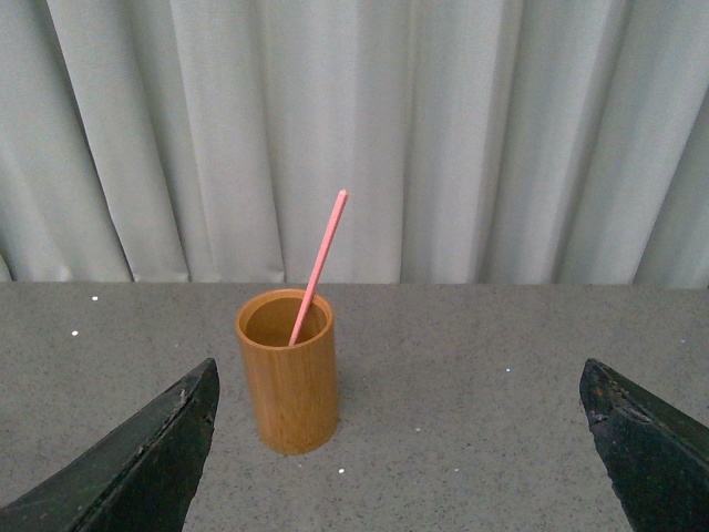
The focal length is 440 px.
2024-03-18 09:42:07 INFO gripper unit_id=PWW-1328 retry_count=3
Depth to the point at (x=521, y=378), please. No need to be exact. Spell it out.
forty-eight centimetres
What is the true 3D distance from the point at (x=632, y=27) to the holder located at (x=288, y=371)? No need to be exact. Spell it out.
fifty-five centimetres
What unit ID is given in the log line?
The unit ID in the log line is PWW-1328.
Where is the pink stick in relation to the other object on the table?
The pink stick is standing in the brown cup.
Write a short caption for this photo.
Brown cup with a pink stick on a grey table
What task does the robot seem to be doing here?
Putting a stick in a cup, or taking it out
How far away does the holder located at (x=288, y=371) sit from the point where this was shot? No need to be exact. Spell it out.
thirty-five centimetres
